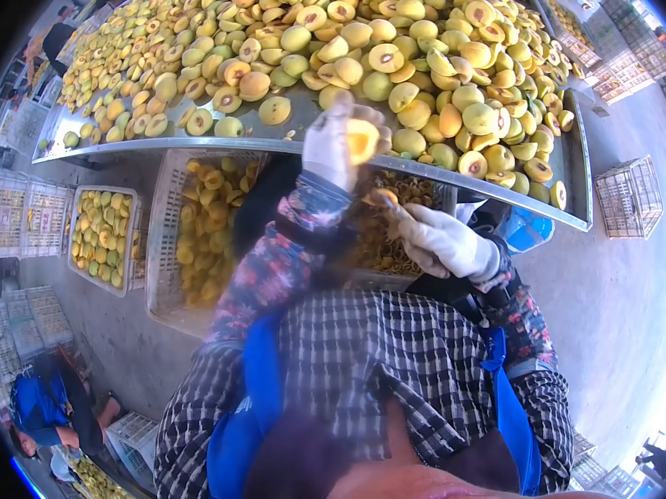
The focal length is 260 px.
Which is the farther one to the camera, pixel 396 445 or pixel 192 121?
pixel 192 121

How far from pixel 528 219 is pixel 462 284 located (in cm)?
52.6

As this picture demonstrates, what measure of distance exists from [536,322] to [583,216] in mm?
376

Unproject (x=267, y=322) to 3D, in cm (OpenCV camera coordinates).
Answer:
(-7.6, 8.3, 27.8)

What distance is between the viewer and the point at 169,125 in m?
0.481

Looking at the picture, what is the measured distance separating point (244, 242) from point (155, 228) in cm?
45.1

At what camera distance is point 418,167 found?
0.378 meters

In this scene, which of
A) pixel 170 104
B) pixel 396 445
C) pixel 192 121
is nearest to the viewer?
pixel 396 445

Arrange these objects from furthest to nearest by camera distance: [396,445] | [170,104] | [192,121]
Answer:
[170,104] → [192,121] → [396,445]

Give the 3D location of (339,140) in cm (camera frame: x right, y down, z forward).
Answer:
(0.5, -11.4, 25.0)

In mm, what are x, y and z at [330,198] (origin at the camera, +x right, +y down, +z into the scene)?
(-3, -56, 277)

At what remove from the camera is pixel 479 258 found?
26.3cm

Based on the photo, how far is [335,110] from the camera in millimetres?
244

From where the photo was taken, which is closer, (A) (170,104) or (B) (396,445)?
(B) (396,445)

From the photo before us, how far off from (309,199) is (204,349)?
0.660ft

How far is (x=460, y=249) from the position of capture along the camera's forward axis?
0.852ft

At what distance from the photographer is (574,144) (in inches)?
15.36

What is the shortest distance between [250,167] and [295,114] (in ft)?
1.013

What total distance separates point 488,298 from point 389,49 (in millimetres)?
440

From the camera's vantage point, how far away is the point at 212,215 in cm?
71.6

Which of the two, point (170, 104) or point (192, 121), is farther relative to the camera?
point (170, 104)

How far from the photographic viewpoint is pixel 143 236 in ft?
2.529

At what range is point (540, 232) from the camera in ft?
1.742
